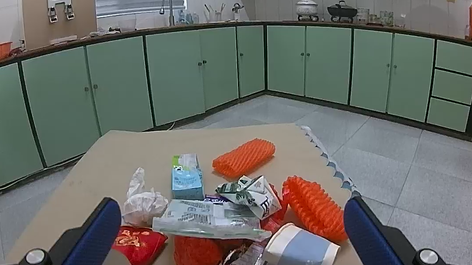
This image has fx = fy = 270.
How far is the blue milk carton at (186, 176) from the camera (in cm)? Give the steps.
Physical span ≈ 5.4 cm
Edges: (171, 176), (202, 176)
Span in the image = 202 - 171 = 31 px
Depth = focal length * physical span / span in the image = 270 * 5.4 / 31 = 47.0 cm
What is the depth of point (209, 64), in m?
2.188
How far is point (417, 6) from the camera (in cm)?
192.8
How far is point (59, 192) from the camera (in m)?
0.444
